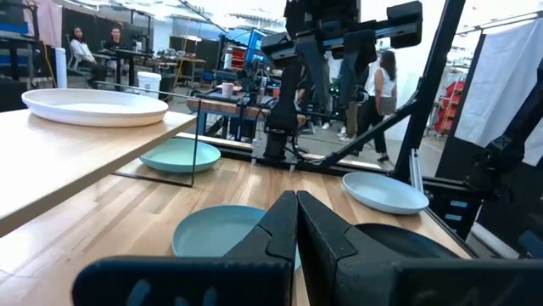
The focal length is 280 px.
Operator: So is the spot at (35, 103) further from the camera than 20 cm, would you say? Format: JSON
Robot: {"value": true}
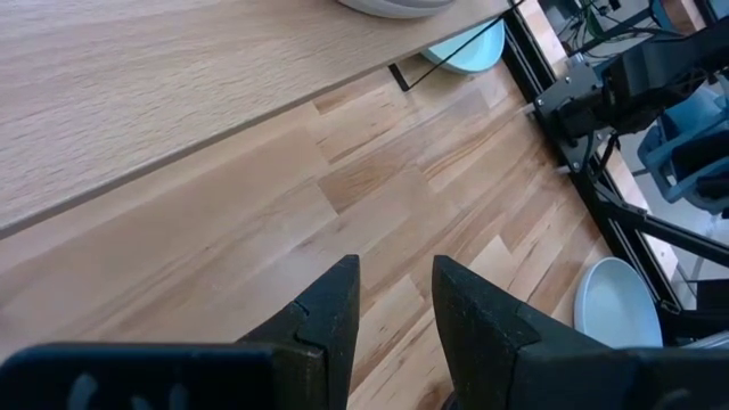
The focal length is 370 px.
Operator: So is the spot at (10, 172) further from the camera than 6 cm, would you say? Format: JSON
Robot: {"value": true}
